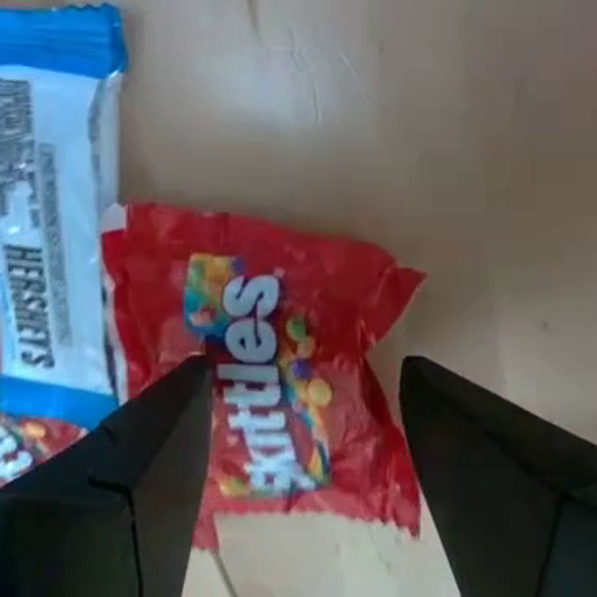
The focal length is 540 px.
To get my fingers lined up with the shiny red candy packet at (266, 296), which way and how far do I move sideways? Left by 11 mm
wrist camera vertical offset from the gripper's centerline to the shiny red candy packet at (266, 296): Up by 19 mm
